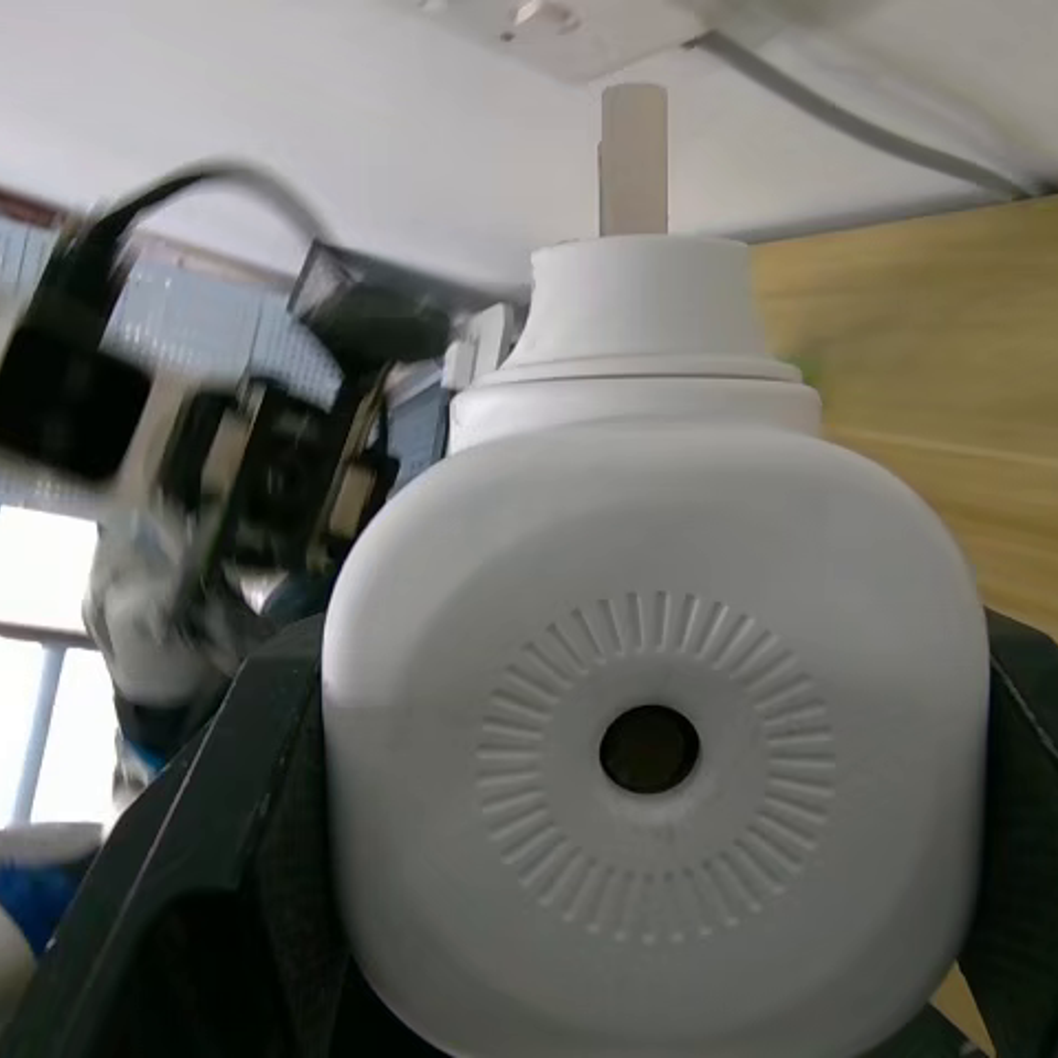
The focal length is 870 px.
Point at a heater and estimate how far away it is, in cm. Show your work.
Location: (651, 730)
Edges: (327, 646), (986, 646)
Apparent size = 986 - 327 = 659 px
Physical size ≈ 5.5 cm
Depth = focal length * physical size / apparent size = 870 * 5.5 / 659 = 7.3 cm
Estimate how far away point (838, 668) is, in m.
0.070
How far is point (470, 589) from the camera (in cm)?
6.9
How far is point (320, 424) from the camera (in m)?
0.252
